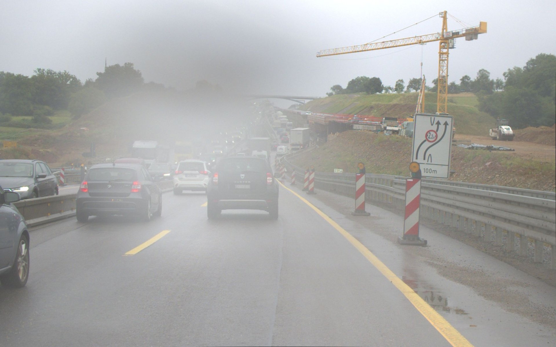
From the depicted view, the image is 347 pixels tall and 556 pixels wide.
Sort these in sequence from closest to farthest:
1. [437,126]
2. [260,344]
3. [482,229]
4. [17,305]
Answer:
[260,344] < [17,305] < [482,229] < [437,126]

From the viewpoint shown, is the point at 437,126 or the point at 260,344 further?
the point at 437,126

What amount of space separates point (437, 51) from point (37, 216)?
32.3 ft

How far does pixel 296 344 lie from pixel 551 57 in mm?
24369

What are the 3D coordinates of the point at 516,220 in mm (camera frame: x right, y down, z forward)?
(4151, 869, 17168)

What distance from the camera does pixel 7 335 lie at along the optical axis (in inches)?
323

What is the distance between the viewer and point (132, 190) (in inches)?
887

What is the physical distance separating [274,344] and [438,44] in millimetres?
10874

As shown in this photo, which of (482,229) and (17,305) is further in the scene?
(482,229)

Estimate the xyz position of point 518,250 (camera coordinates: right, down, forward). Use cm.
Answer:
(423, 141, 1734)

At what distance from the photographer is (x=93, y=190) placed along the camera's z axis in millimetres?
22466

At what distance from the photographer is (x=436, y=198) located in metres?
17.9

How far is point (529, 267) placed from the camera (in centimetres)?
1472

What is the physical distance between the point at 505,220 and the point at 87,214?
9.56m

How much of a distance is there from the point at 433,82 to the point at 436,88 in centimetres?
15

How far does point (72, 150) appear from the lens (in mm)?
22509

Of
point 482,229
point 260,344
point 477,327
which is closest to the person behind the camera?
point 260,344

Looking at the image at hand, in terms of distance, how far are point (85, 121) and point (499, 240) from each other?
9463 mm

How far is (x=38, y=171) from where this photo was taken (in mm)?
22347

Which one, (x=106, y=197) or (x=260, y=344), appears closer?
(x=260, y=344)

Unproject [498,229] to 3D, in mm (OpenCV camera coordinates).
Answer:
(4329, 1157, 19313)

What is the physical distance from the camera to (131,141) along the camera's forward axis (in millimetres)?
22565

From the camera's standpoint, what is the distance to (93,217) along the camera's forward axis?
23.1 metres
